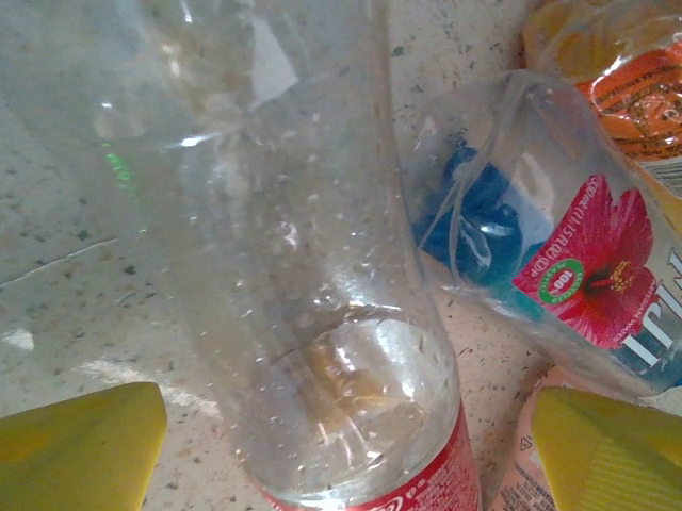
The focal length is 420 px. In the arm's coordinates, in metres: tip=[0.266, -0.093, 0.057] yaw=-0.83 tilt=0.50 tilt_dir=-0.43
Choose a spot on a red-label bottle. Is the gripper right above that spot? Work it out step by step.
Red-label bottle: at (357, 426)
Going straight down, the gripper lands at: (345, 406)
Gap right in the picture ≈ 0.002 m
Gap up in the picture ≈ -0.004 m
Picture right, in the arm's axes = (cos(yaw), sin(yaw)) = (cos(-0.83), sin(-0.83)) = (0.675, -0.738)
Picture up, in the arm's axes = (-sin(yaw), cos(yaw)) = (0.738, 0.675)
Move = gap right × picture right + gap up × picture up = 0.002 × (0.675, -0.738) + (-0.004) × (0.738, 0.675) = (-0.002, -0.004) m
New position = tip + move = (0.266, -0.093) + (-0.002, -0.004) = (0.264, -0.097) m
Length of the move = √((-0.002)² + (-0.004)²) = 0.004 m
Lined up (within 0.02 m)? 0.004 < 0.02, so yes
